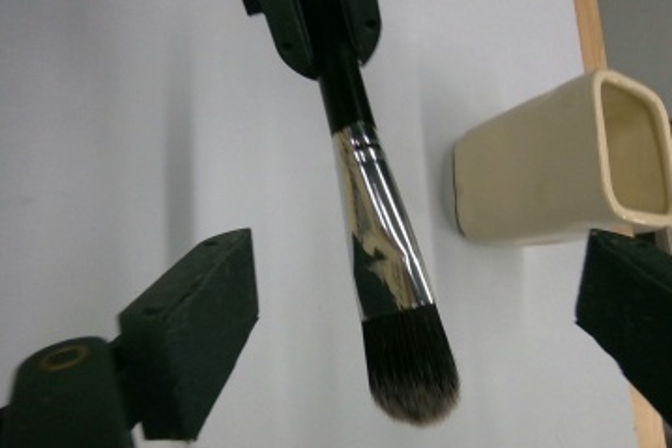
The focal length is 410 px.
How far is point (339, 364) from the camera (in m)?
0.218
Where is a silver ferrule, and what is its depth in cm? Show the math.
Position in the image: (392, 280)
Edges: (351, 126), (397, 310)
Span in the image = √((397 − 351)² + (310 − 126)²) = 190 px
Actual span ≈ 4.6 cm
Depth = focal length × actual span ÷ span in the image = 410 × 4.6 ÷ 190 = 9.9 cm
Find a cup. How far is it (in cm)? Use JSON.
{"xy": [564, 165], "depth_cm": 20.8}
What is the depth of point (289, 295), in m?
0.209
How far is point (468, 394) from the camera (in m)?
0.263
